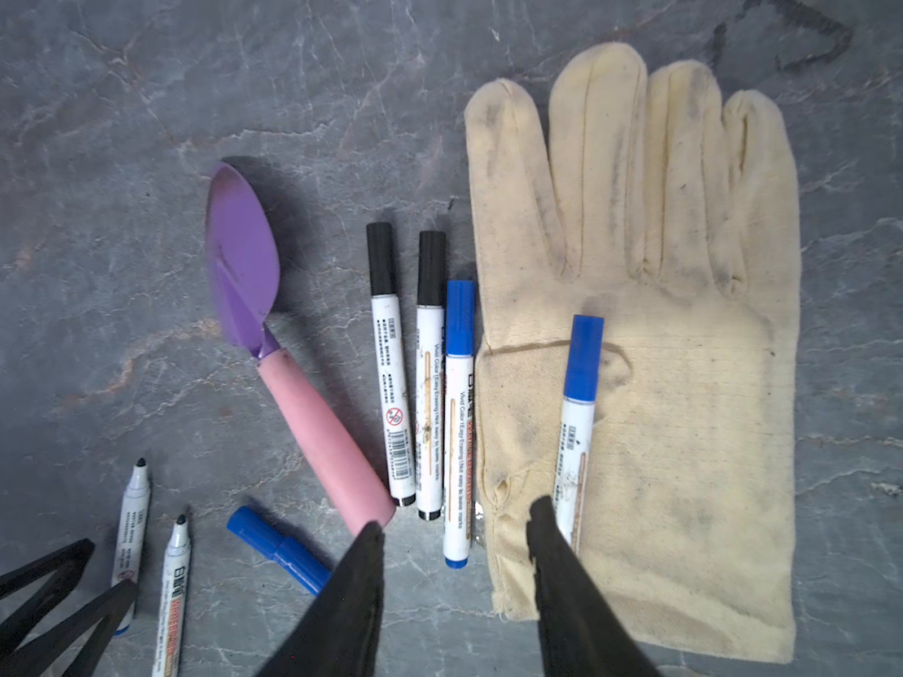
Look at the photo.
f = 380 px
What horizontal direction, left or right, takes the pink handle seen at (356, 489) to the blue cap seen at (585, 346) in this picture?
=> right
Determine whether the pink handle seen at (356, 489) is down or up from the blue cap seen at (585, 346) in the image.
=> down
